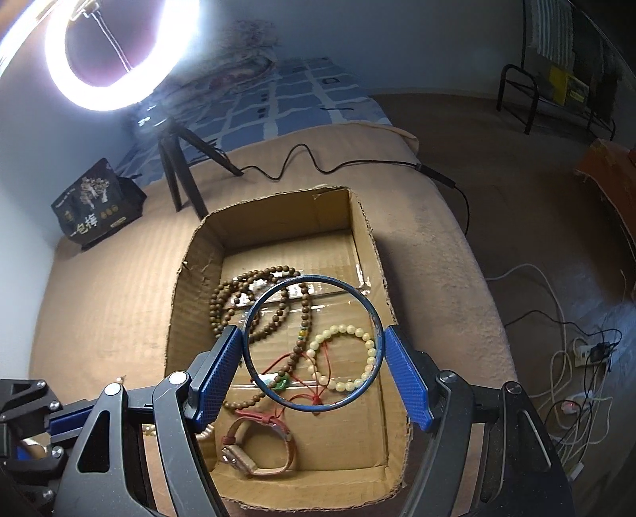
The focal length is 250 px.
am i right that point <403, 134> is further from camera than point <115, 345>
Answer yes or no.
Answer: yes
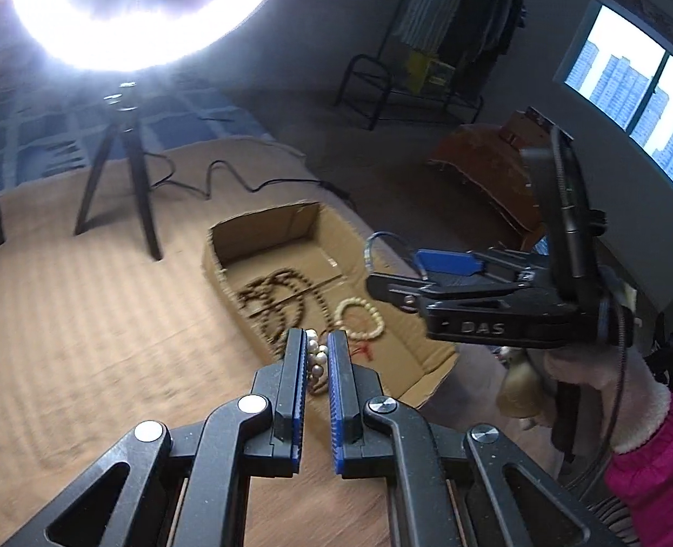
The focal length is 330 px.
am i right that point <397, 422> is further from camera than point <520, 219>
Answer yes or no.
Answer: no
